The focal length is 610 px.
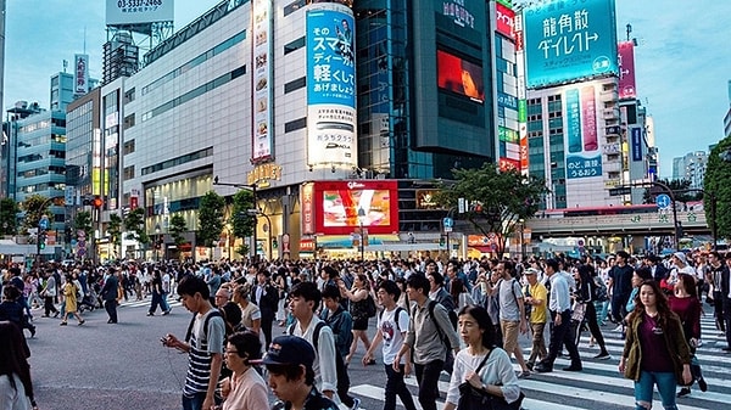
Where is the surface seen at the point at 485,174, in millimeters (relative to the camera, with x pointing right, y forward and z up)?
(9438, 48062, 2396)

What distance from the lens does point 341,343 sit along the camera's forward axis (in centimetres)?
649

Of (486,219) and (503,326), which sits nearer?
(503,326)

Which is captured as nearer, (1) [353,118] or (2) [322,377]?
(2) [322,377]

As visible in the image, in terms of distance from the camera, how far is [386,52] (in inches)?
2119

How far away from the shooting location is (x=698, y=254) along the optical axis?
65.4 ft

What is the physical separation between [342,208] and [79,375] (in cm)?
4020

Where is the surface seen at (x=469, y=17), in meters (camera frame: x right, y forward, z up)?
(10.51, 61.66, 18.93)

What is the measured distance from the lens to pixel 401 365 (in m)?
6.06

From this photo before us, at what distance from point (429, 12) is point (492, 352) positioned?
55386 mm

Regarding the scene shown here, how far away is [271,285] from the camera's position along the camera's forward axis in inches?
480

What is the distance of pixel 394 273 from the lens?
22156 millimetres

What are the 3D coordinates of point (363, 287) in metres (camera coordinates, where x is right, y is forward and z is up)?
(-0.03, 10.77, -1.46)

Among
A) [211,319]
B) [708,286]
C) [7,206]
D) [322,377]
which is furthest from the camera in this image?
[7,206]

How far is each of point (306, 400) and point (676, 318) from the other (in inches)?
152

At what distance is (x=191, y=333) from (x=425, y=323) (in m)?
2.22

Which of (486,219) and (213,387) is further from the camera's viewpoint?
(486,219)

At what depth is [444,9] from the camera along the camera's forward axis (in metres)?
57.8

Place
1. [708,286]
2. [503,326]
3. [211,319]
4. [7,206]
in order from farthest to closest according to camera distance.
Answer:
1. [7,206]
2. [708,286]
3. [503,326]
4. [211,319]

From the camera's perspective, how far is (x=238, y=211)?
53.2 m

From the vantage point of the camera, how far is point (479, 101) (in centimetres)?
6128

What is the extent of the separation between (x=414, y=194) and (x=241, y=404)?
50.4m

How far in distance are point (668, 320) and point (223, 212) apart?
58.5 m
